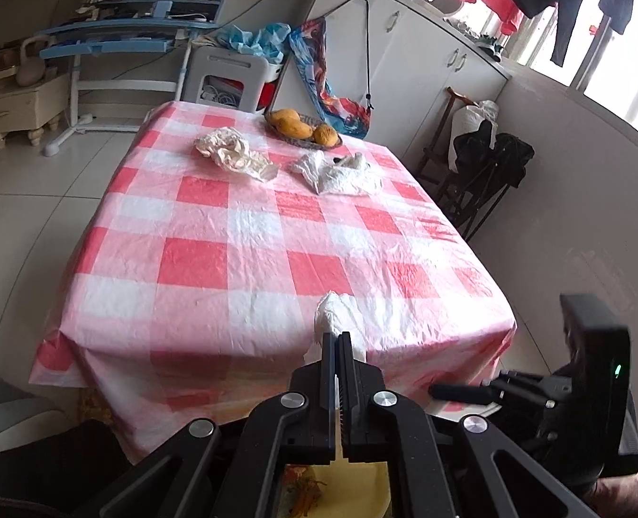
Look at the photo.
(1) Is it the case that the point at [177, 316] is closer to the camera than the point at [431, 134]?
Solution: yes
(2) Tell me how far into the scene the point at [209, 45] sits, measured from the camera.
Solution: around 0.901m
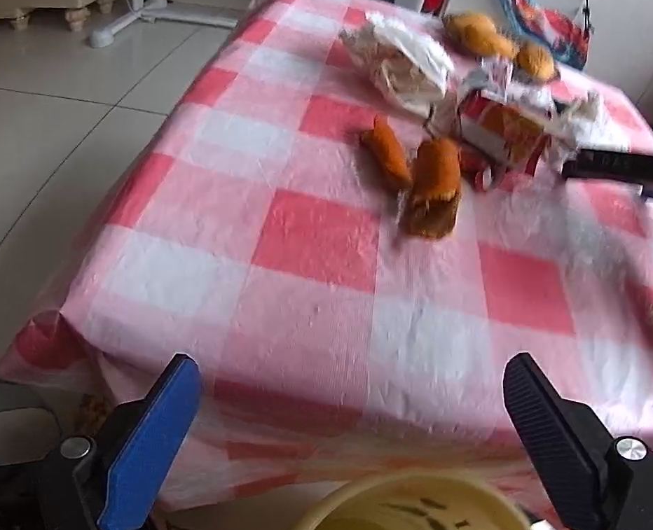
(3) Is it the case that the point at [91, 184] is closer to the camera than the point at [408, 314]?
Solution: no
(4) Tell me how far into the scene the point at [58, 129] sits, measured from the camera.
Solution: around 0.825m
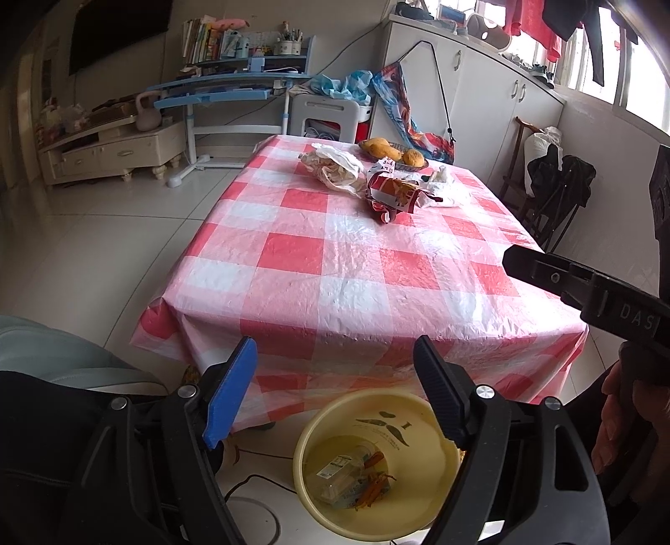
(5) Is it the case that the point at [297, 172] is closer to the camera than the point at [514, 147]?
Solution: yes
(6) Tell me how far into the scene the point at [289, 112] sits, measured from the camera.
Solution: around 1.126m
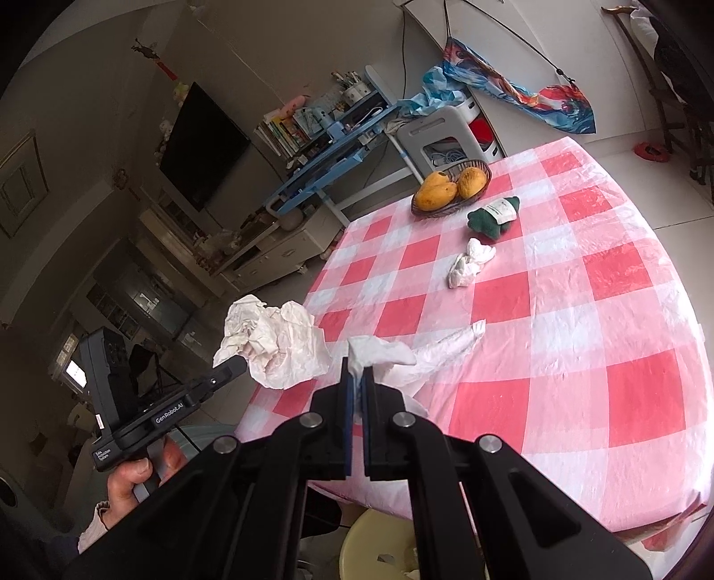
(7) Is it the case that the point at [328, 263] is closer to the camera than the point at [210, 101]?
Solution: yes
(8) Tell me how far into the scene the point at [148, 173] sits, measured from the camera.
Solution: around 2.148m
